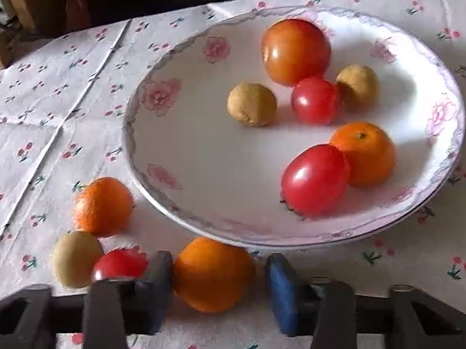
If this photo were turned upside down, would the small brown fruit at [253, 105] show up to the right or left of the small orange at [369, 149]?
right

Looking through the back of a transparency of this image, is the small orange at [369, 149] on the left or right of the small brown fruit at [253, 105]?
left

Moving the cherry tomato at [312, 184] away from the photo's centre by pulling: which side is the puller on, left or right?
right

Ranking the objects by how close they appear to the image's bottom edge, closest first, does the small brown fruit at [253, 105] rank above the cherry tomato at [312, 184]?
no

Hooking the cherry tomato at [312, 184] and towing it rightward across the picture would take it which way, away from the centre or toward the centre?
away from the centre

